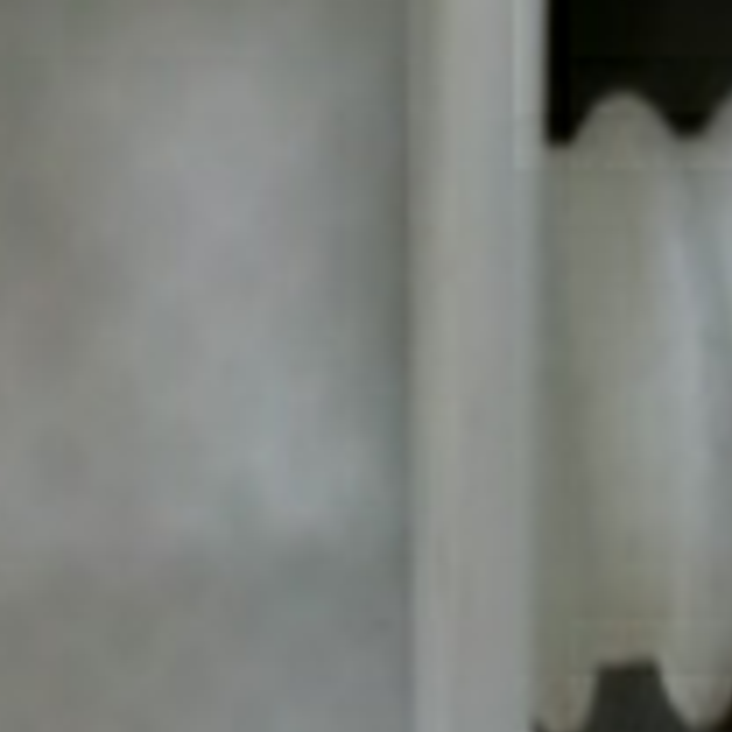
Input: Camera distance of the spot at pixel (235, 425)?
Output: 10.6 centimeters
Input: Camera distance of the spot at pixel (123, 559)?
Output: 10.8 centimeters
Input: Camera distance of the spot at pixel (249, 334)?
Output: 10.4 centimeters
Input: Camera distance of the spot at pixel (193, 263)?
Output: 10.2 centimeters
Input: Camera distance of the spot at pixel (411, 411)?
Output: 10.7 centimeters
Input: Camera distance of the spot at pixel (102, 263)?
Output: 10.2 centimeters
